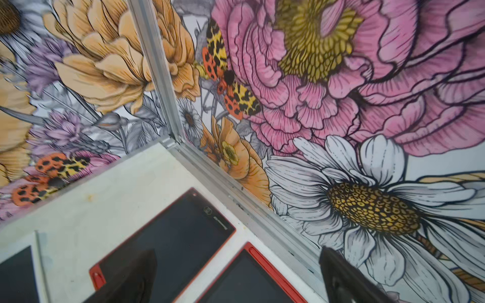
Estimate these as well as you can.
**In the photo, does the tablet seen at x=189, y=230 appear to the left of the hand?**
yes

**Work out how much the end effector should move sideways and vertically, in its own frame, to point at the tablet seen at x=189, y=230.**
4.1 in left / 7.7 in down

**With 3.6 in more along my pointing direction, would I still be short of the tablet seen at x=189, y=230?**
yes

